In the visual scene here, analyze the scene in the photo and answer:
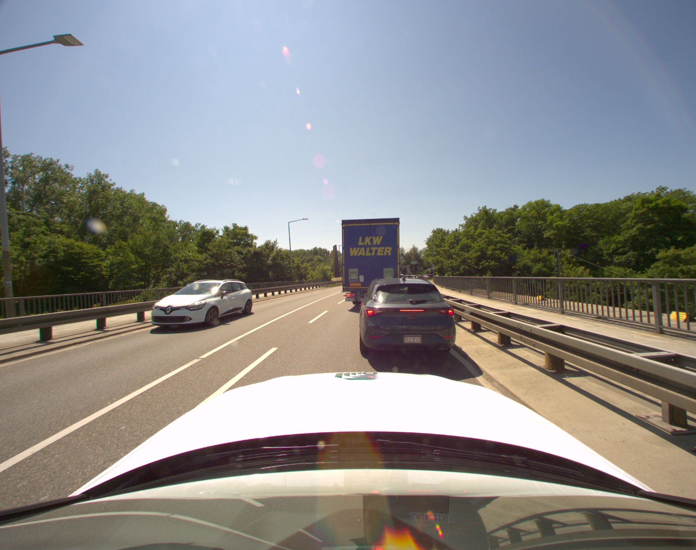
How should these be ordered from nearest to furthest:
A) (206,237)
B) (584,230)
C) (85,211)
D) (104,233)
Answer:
(206,237) → (85,211) → (104,233) → (584,230)

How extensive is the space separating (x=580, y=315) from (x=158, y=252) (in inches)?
1952

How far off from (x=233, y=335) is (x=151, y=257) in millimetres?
40046

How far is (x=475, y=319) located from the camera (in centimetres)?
545

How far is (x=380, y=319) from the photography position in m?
4.35

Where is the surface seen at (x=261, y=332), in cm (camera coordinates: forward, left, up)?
(720, 254, -160)

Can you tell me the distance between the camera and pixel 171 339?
21.7 ft

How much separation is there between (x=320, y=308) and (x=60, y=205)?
55947 mm

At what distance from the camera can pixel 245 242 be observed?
1444 inches

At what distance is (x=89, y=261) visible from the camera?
33875 mm

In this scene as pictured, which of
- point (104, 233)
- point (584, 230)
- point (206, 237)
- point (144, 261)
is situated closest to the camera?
point (206, 237)

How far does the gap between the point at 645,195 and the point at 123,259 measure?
91.0 metres

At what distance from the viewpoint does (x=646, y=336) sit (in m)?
4.60

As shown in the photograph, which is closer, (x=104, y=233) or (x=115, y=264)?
(x=115, y=264)

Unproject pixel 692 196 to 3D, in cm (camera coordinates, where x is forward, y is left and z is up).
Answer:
(5175, -6745, 1504)

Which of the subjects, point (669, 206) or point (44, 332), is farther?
point (669, 206)

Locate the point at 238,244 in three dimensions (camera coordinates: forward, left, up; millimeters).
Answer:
(32718, 14387, 3573)

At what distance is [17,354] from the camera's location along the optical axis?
5.22 meters

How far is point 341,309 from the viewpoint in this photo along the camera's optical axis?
470 inches

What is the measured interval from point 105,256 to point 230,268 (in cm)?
2811

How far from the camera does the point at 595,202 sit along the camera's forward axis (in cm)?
5465

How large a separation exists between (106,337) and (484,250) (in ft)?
154

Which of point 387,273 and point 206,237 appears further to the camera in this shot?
point 206,237
